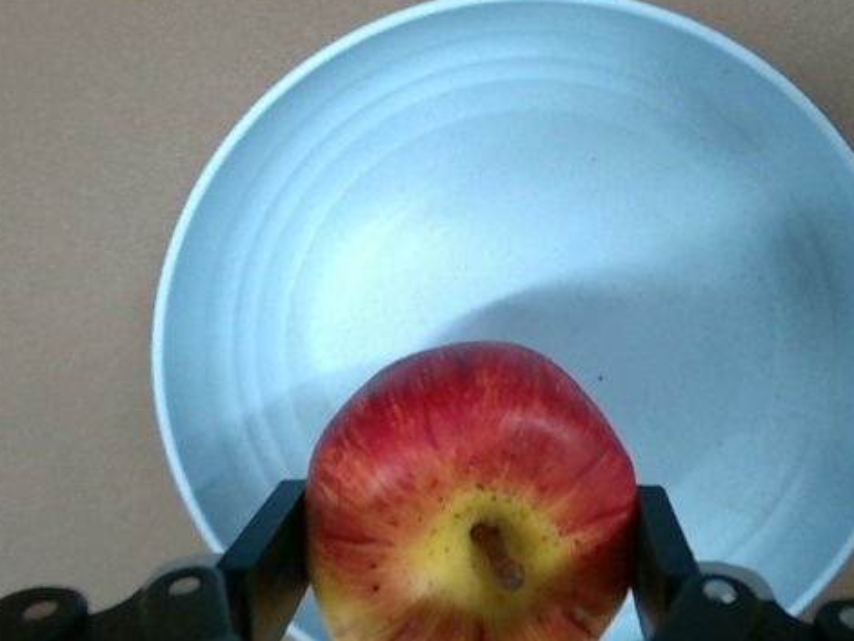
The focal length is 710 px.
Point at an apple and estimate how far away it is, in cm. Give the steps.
Position in the image: (471, 518)
Opposite edges: (306, 522), (631, 522)
Size in pixels = 631 − 306 = 325 px
True size ≈ 6.4 cm
Depth = focal length × true size / size in pixels = 710 × 6.4 / 325 = 14.0 cm
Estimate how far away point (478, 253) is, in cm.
20.1
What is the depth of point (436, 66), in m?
0.182
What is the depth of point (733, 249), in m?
0.198
